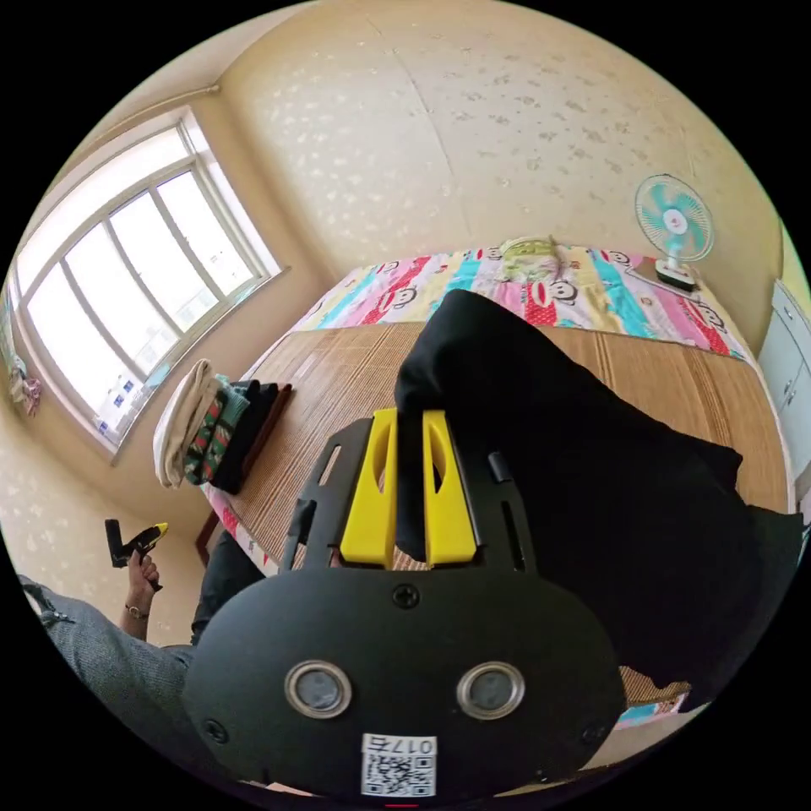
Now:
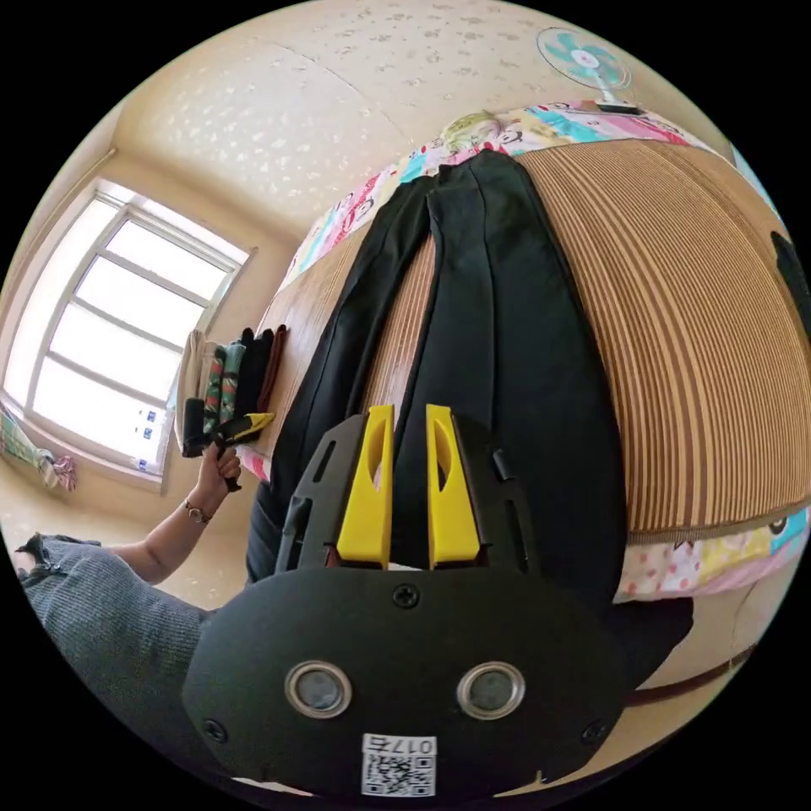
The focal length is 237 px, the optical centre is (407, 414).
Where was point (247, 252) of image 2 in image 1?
[281, 267]
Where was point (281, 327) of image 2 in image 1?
[288, 386]
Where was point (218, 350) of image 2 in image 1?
[221, 391]
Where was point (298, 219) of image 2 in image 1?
[340, 260]
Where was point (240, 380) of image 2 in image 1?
[234, 434]
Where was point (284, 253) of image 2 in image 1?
[313, 287]
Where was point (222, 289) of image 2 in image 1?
[242, 291]
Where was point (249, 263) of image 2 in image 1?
[278, 279]
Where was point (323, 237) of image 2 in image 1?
[356, 299]
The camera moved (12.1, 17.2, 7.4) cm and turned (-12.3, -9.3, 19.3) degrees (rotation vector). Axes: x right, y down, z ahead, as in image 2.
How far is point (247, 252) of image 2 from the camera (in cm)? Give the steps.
Match in image 1: (281, 267)
Lens distortion: too large to triangulate
Estimated depth ≈ 138.0 cm
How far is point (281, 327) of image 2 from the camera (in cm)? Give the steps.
Match in image 1: (288, 386)
Lens distortion: too large to triangulate
Estimated depth ≈ 77.6 cm
